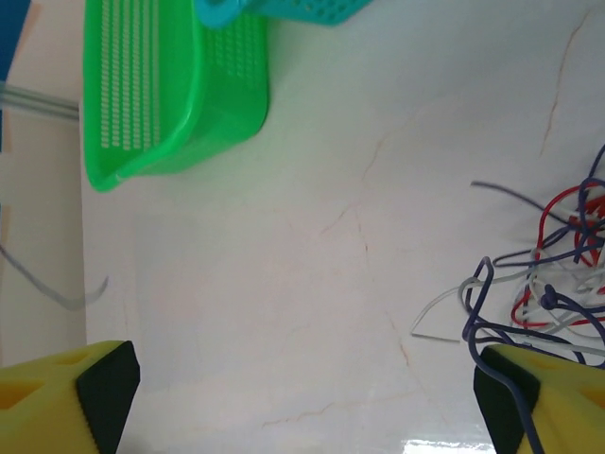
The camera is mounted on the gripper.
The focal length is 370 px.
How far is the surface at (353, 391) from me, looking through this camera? 27.2 centimeters or so.
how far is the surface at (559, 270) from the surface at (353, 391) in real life Close to 16.0 centimeters.
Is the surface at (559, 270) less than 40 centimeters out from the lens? Yes
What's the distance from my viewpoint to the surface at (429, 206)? Its depth is about 23.8 centimeters.
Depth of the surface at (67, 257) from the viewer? Somewhere near 76.7 centimeters.
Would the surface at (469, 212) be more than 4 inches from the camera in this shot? Yes
